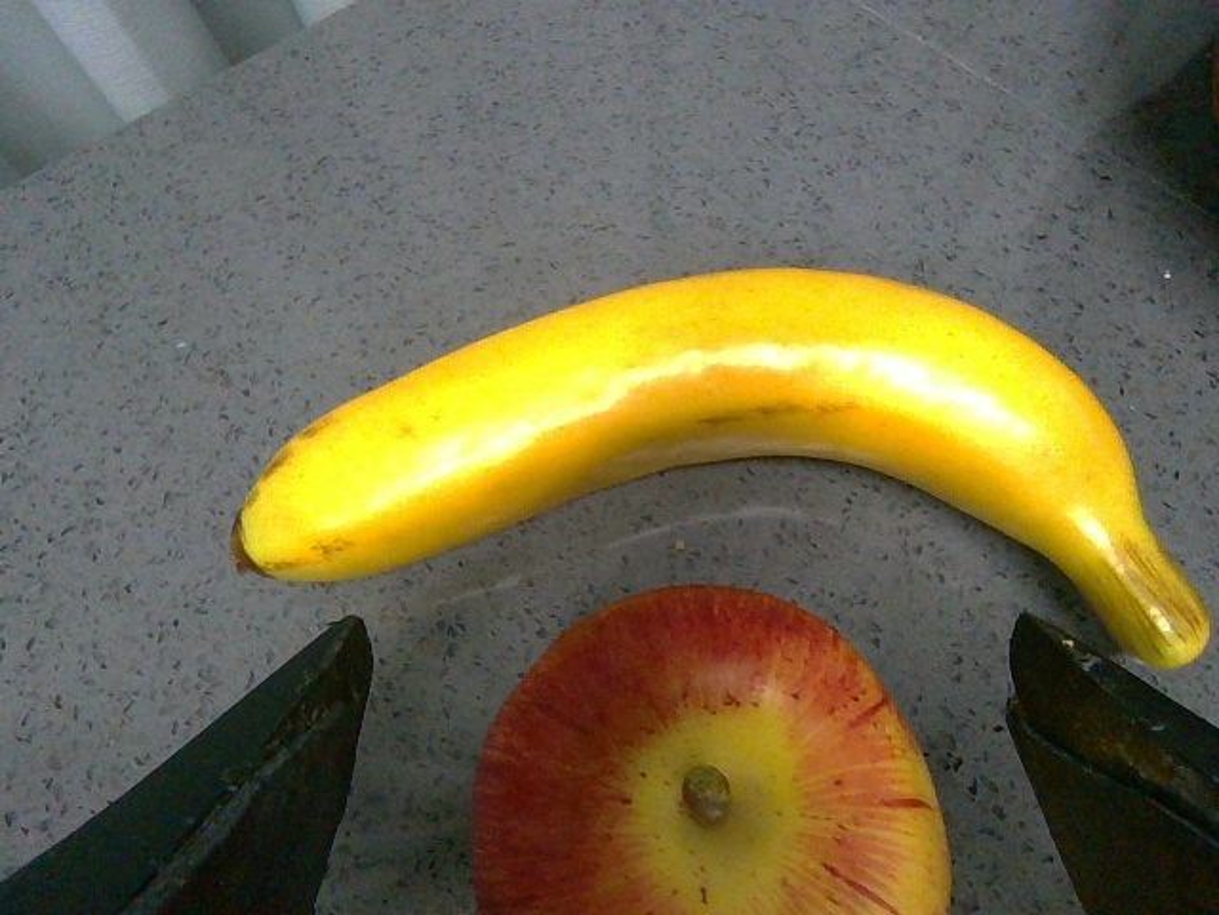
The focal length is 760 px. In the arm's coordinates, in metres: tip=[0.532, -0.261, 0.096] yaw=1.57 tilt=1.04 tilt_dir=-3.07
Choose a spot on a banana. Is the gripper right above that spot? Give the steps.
Banana: pixel (886, 376)
Where the gripper would land: (675, 630)
Error right in the image ≈ 0.043 m
Error up in the image ≈ 0.058 m
Image right, in the arm's axes = (cos(yaw), sin(yaw)) = (cos(1.57), sin(1.57)) = (0.001, 1.000)
Image up, in the arm's axes = (-sin(yaw), cos(yaw)) = (-1.000, 0.001)
Move = error right · image right + error up · image up = 0.043 · (0.001, 1.000) + 0.058 · (-1.000, 0.001) = (-0.058, 0.043) m
Goal = tip + move = (0.532, -0.261) + (-0.058, 0.043) = (0.474, -0.218) m
Length of the move = √((-0.058)² + 0.043²) = 0.072 m
Lined up (within 0.02 m)? 0.072 ≥ 0.02, so no
